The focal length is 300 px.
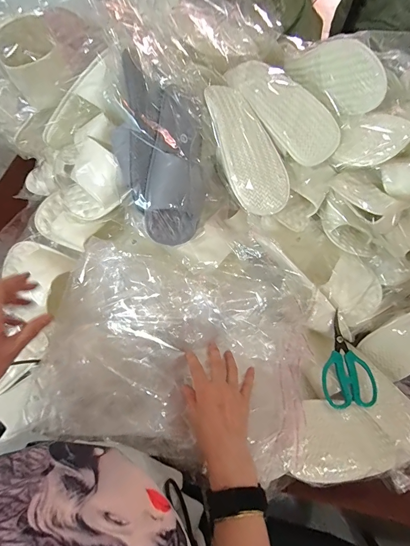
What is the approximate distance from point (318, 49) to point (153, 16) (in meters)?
0.273

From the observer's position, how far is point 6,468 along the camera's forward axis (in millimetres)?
240

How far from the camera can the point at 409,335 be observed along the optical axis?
0.524m

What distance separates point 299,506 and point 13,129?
1382 mm

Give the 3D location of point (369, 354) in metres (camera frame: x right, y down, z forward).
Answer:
(0.302, 0.150, 0.556)

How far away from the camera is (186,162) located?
1.383ft

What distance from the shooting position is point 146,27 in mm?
461

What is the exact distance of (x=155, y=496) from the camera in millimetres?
287

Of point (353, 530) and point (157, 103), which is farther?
point (353, 530)

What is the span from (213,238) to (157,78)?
248 mm

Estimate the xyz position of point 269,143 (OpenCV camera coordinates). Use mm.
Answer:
(103, -208, 486)

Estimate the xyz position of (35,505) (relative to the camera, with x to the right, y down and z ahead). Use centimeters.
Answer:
(-12.3, 17.0, 22.2)

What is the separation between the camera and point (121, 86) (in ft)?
1.387

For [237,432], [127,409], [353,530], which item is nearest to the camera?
[237,432]

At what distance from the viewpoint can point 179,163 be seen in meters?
0.416

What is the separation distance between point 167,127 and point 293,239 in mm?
276

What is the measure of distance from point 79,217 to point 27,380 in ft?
0.975

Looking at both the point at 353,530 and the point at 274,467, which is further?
the point at 353,530

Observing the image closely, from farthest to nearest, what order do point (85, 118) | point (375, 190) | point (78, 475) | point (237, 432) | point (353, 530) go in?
1. point (353, 530)
2. point (85, 118)
3. point (375, 190)
4. point (237, 432)
5. point (78, 475)

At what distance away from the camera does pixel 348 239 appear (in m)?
0.538

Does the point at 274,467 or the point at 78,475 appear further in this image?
the point at 274,467

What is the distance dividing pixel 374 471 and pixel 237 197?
45.4 centimetres

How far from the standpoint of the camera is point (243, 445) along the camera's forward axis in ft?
1.211
